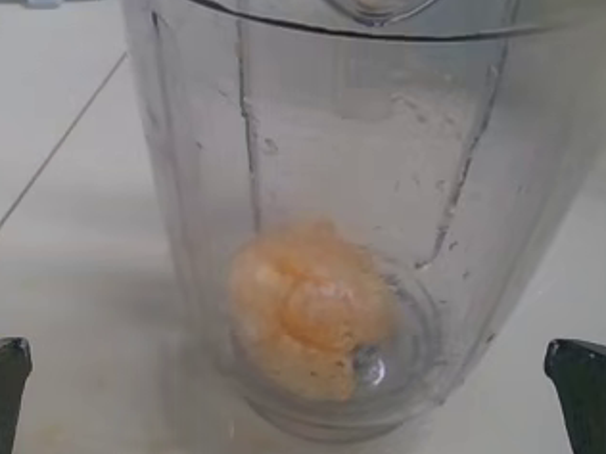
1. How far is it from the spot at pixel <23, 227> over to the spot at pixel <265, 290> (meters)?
0.165
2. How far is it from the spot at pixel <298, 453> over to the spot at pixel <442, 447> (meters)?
0.048
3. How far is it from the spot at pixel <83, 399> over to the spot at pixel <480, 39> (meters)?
0.190
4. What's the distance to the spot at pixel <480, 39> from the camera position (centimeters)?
13.0
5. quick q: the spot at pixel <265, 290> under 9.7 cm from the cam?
no
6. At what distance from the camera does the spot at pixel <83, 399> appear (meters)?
0.258
